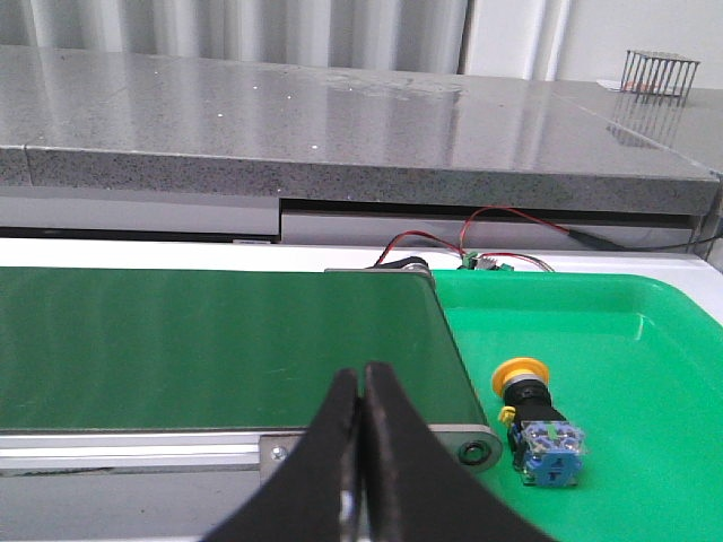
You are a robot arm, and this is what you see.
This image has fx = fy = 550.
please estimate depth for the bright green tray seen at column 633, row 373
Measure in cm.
roughly 42.2 cm
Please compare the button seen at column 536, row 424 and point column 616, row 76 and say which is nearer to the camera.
the button seen at column 536, row 424
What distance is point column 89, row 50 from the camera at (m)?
roughly 1.036 m
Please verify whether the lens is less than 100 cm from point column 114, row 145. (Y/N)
Y
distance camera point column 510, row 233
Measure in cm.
roughly 60.2 cm
